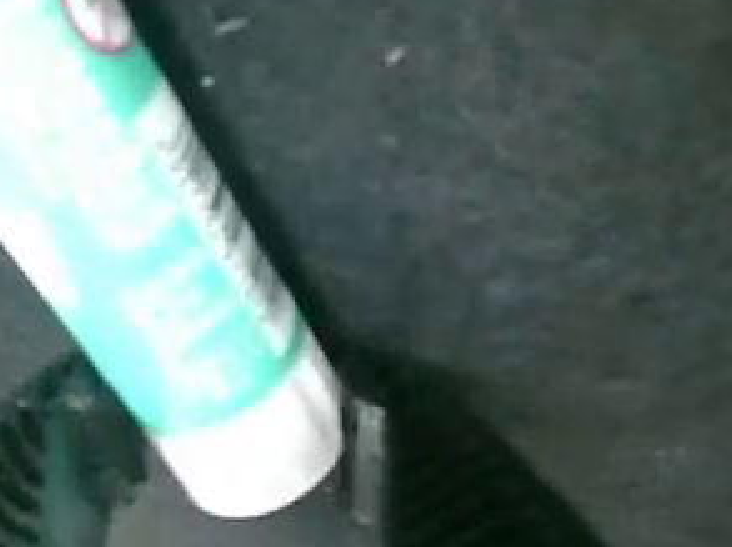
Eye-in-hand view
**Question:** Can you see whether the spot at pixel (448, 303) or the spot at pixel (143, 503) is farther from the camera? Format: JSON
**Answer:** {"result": "spot at pixel (143, 503)"}

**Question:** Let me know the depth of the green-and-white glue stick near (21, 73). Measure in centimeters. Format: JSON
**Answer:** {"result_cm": 9.2}

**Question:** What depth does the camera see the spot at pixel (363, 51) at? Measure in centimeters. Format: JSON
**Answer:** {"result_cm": 9.5}

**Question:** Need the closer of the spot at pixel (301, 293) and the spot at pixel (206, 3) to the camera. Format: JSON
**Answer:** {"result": "spot at pixel (206, 3)"}

